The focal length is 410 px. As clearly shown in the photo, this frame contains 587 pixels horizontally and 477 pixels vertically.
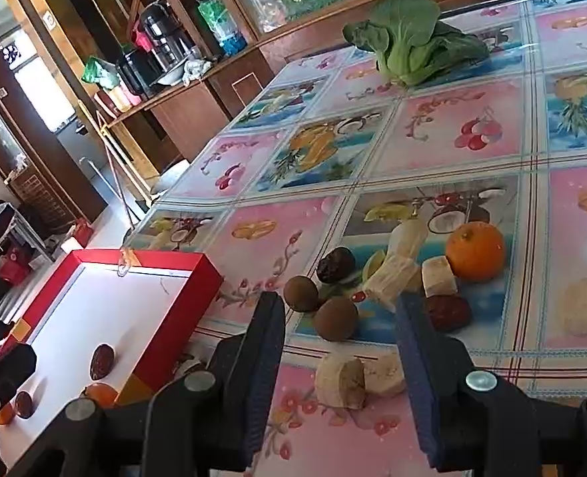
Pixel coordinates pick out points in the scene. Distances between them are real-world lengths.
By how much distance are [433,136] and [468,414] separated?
0.289 metres

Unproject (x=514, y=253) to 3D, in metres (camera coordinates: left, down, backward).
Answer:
(-0.118, 0.010, -0.199)

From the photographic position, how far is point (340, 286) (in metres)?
0.255

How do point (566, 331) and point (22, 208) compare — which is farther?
point (22, 208)

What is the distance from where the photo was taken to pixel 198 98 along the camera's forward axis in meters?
1.525

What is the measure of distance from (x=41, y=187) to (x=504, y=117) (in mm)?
4061

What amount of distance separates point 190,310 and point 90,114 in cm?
205.9

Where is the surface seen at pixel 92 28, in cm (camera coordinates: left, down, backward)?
(111.4, -107.8, -180.4)

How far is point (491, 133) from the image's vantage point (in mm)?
281

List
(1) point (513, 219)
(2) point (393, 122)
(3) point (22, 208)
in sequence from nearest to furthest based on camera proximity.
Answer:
(1) point (513, 219)
(2) point (393, 122)
(3) point (22, 208)

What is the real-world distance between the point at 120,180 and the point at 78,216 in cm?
151.9

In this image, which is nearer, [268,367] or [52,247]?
[268,367]

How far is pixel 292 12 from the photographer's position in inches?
52.00

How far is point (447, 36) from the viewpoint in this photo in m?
0.367

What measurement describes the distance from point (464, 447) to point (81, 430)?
0.234ft

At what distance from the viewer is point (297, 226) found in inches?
12.92

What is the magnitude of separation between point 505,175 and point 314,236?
0.472 ft

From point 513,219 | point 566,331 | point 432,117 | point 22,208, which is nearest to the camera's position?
point 566,331

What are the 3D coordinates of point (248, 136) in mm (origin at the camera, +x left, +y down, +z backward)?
(62, -136, -540)

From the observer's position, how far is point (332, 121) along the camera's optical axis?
447mm

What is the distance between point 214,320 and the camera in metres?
0.296

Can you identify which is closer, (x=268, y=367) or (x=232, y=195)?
(x=268, y=367)

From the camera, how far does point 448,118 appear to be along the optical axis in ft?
1.075
